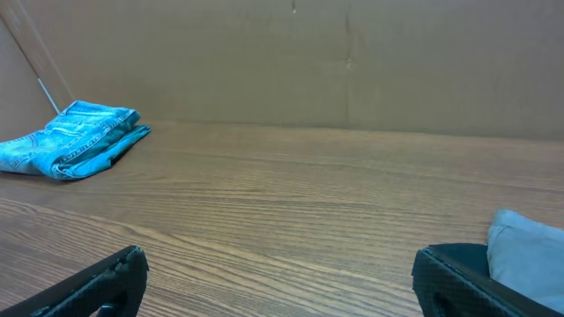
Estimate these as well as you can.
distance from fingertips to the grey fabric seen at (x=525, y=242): 29.9 centimeters.
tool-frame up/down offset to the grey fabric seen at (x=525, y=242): 11.6 centimeters down.
